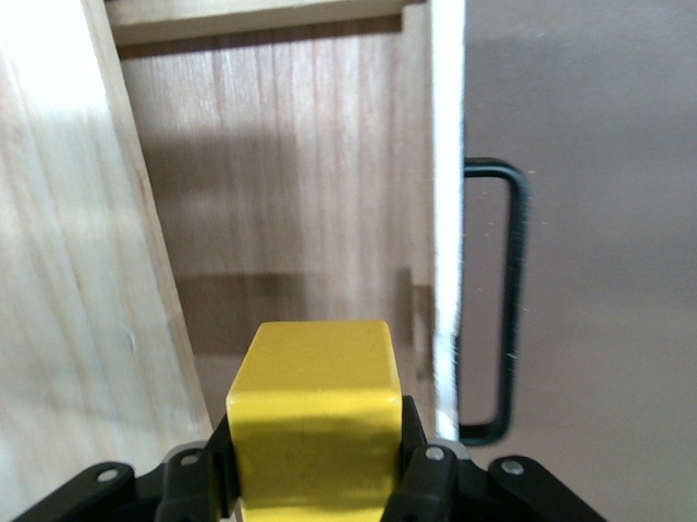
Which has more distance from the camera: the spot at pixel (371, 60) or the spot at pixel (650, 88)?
the spot at pixel (650, 88)
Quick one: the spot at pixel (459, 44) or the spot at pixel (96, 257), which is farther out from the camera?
the spot at pixel (96, 257)
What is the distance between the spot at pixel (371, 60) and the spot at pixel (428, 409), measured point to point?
0.166 metres
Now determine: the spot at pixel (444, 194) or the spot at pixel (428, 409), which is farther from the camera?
the spot at pixel (428, 409)
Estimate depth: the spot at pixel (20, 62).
0.139 metres
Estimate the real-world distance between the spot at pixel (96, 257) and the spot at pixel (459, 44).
0.152 metres
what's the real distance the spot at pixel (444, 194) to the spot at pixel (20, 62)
0.148 metres
